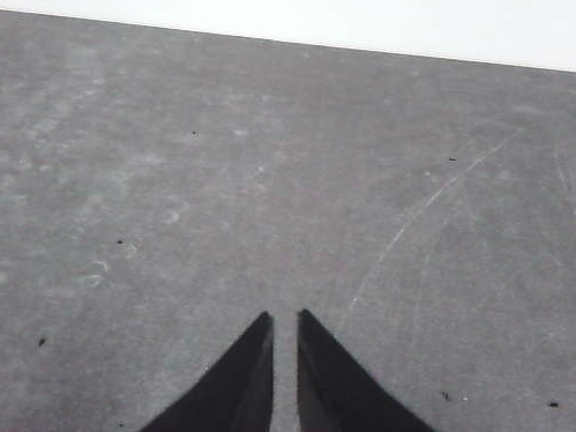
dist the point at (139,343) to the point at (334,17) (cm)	52.6
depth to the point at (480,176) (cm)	43.6
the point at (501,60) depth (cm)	68.6
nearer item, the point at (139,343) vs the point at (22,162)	point at (139,343)
